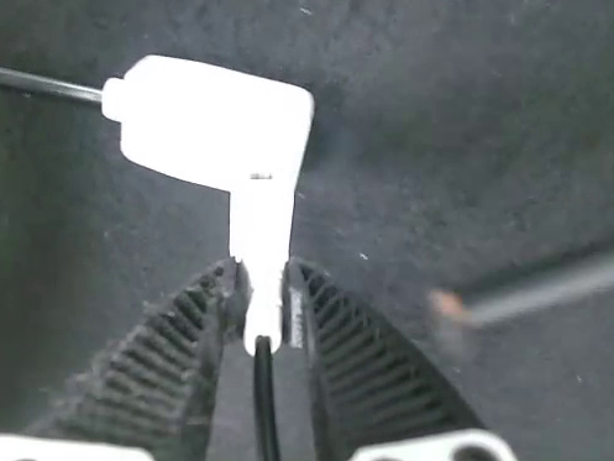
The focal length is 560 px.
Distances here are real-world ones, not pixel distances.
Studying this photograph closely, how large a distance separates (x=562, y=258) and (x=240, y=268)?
112mm

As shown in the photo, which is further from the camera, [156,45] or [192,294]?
[156,45]

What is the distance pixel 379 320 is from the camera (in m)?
0.111

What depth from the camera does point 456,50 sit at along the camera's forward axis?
15.2cm

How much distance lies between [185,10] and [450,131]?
0.083 m

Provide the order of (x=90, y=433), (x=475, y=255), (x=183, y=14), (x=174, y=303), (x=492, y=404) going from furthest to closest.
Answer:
(x=492, y=404) → (x=475, y=255) → (x=183, y=14) → (x=174, y=303) → (x=90, y=433)

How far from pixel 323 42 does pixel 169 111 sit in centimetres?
4.7

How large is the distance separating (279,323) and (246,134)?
0.150 feet

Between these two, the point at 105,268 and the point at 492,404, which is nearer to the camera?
the point at 105,268

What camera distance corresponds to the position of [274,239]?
0.441 feet

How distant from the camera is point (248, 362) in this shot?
21.5 cm

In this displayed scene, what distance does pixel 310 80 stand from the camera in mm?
158

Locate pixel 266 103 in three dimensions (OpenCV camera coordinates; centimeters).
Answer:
(-1.0, -3.1, 13.5)

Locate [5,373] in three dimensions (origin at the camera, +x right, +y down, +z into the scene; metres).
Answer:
(-0.119, 0.056, 0.224)

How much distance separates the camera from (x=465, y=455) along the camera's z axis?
7.9 cm

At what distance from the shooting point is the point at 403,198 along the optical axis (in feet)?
0.579

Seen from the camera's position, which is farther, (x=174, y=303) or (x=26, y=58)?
(x=26, y=58)

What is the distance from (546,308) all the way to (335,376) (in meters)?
0.127

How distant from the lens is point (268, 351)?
12.7 centimetres

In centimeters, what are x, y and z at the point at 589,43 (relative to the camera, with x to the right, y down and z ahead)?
(7.6, -5.0, 15.0)

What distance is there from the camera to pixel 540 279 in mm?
190

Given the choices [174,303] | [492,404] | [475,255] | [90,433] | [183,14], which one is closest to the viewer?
[90,433]

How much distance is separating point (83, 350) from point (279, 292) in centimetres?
11.7
